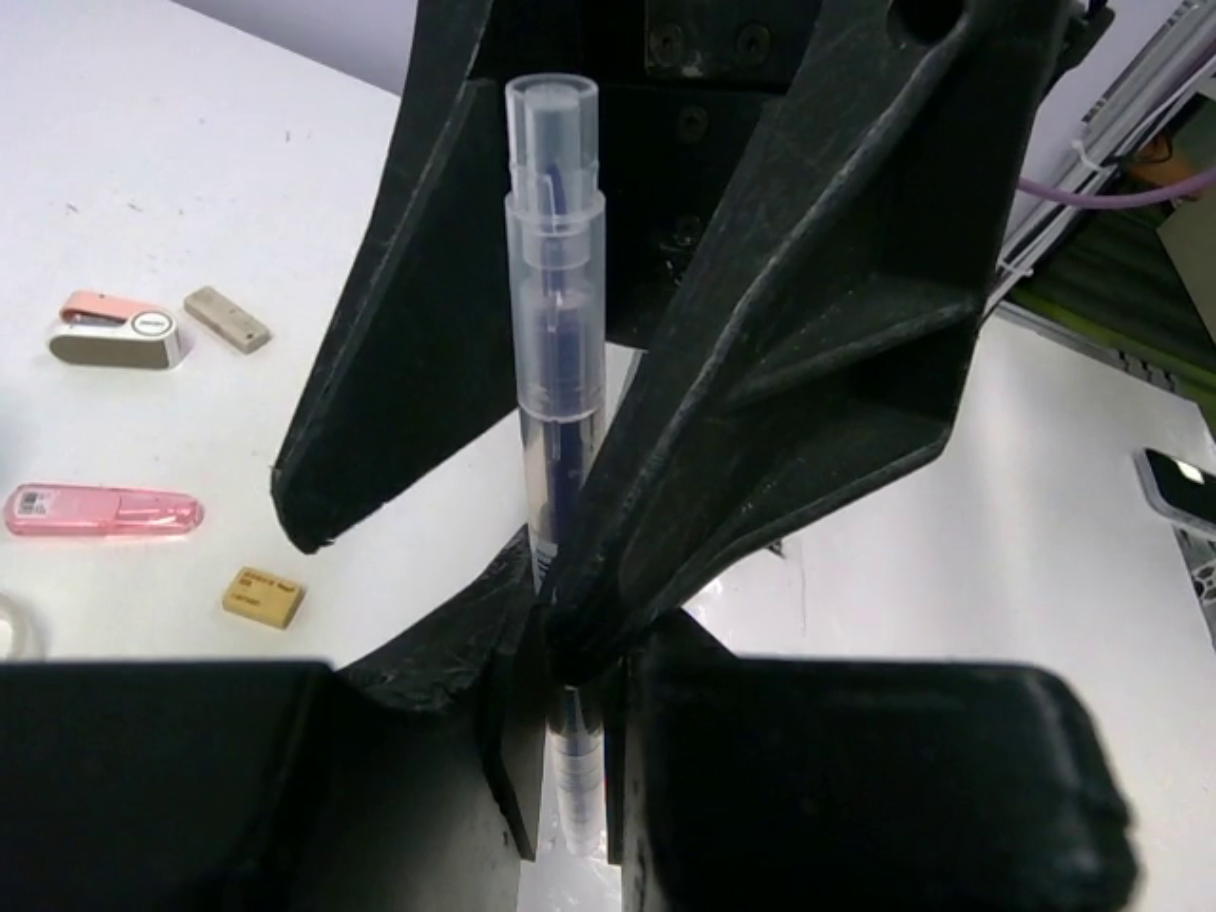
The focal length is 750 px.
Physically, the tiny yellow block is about 3.6cm in length.
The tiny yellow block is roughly 2.4cm across.
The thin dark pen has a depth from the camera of 8.7cm.
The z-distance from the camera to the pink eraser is 38.0cm.
